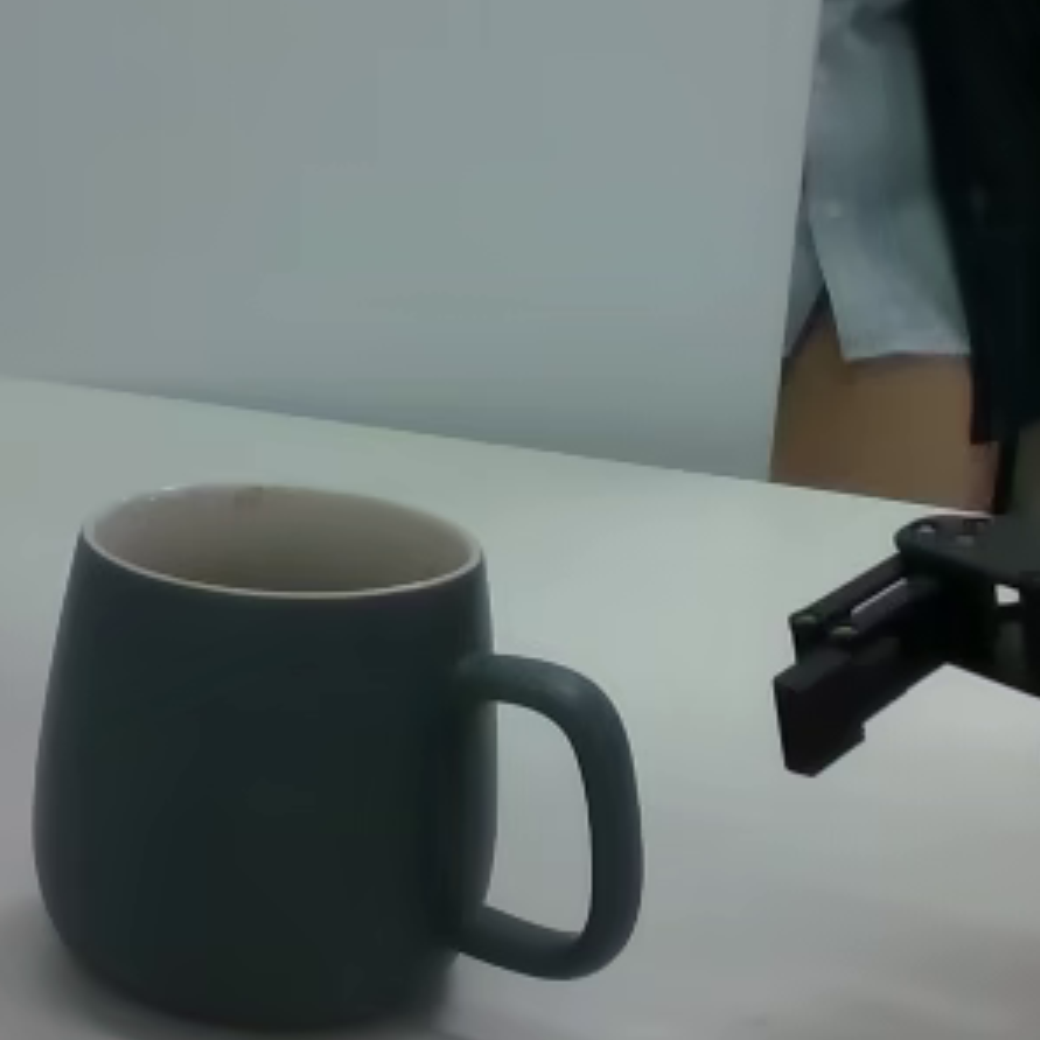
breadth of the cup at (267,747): 117 mm.
